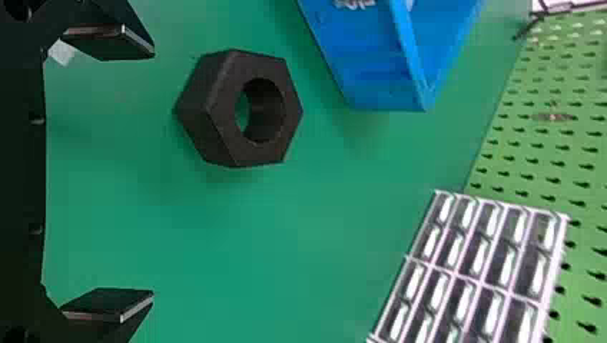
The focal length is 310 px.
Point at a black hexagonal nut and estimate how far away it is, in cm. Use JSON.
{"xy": [232, 72], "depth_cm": 21.3}
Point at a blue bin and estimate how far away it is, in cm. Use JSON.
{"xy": [391, 46], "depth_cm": 29.4}
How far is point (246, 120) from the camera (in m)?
0.29
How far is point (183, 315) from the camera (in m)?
0.27
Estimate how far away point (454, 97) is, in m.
0.65
